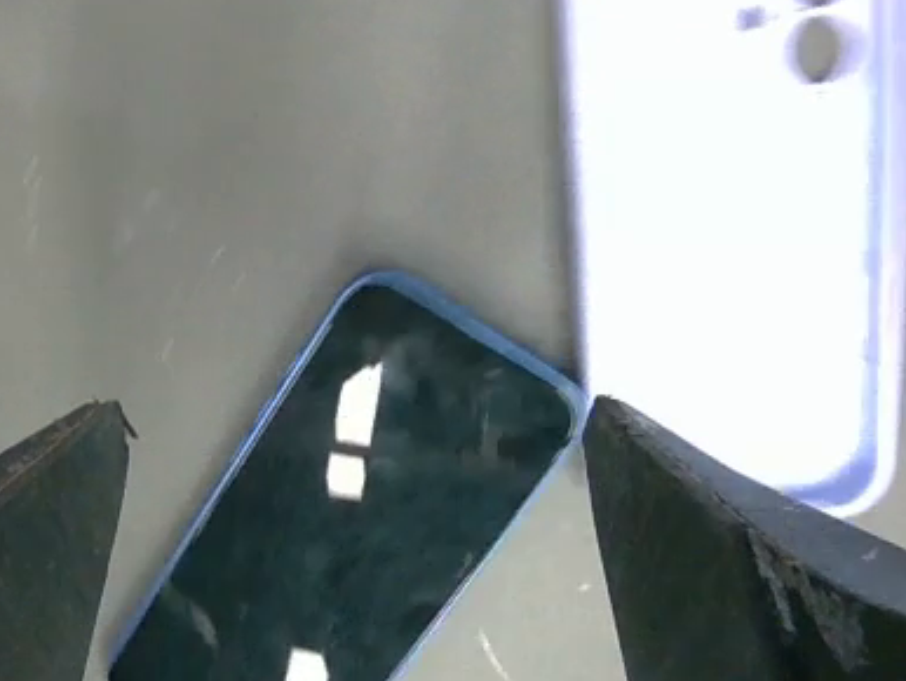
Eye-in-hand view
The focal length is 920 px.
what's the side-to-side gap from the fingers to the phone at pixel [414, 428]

right by 0.7 inches

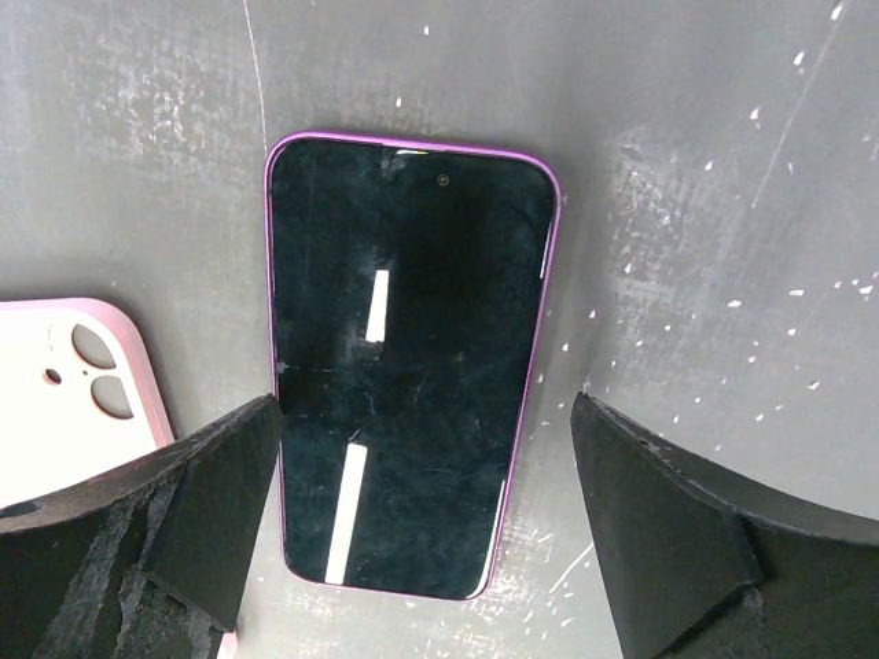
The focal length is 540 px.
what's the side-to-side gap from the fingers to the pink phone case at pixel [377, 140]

left by 0.4 inches

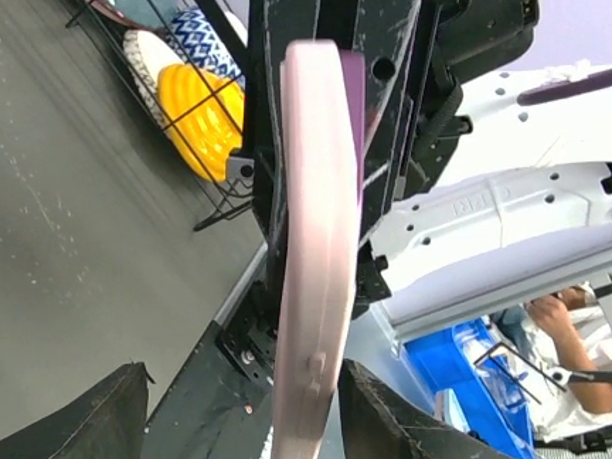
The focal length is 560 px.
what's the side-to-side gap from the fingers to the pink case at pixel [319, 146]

right by 0.6 inches

